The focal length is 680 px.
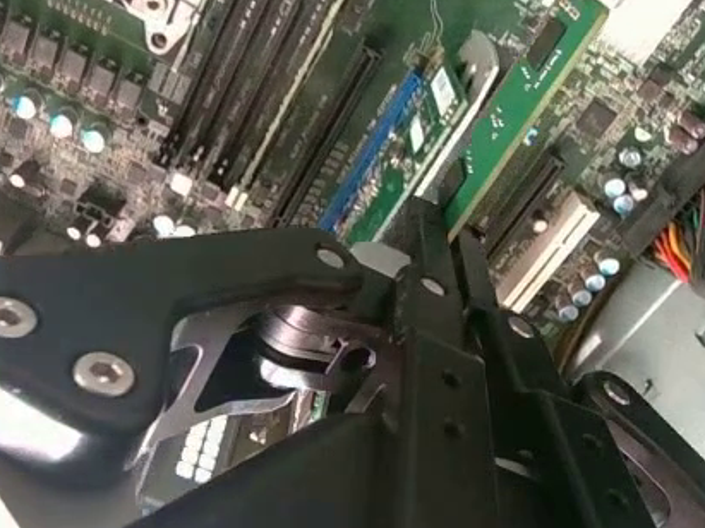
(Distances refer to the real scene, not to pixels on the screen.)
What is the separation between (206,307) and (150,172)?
0.196 metres

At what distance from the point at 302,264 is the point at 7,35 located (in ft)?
0.621

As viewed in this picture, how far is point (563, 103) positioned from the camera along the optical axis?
0.253m

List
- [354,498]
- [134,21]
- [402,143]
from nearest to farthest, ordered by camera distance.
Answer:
[354,498] < [402,143] < [134,21]

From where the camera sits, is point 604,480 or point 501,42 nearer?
point 604,480

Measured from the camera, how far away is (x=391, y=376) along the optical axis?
3.83 inches

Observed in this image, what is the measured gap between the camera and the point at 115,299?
0.085m

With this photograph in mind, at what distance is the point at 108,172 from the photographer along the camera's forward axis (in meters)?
0.275

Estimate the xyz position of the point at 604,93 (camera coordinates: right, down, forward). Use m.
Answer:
(0.094, -0.064, 0.251)

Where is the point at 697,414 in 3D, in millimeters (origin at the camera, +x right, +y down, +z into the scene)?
(116, 51, 221)

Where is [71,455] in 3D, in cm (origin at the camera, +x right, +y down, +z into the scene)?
(-2.8, 1.9, 7.0)

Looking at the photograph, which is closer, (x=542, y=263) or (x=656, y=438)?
(x=656, y=438)

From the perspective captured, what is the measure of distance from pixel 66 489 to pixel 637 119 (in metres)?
0.242

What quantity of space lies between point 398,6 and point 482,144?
0.099m

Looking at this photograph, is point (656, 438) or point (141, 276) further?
point (656, 438)

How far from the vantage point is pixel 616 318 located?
283 mm

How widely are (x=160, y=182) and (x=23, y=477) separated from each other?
0.217m

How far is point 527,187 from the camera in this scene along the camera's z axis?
261 millimetres

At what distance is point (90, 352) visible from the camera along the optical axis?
76 millimetres

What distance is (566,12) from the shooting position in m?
0.147

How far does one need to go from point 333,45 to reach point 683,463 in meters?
0.189

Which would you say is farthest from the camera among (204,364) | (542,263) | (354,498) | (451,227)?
(542,263)

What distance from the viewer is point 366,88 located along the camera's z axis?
0.815 ft
